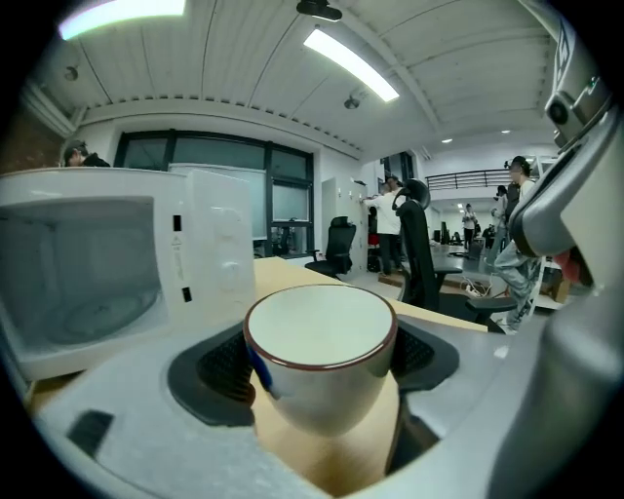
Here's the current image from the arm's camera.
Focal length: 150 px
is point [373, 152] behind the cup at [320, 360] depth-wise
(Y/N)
Y

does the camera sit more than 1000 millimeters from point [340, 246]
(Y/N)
Y

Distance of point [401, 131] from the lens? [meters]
approx. 2.155 meters

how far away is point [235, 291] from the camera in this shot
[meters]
approx. 0.204 meters

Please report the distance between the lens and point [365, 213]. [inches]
approx. 112.8 inches

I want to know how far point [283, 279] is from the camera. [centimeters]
approx. 51.0 centimeters

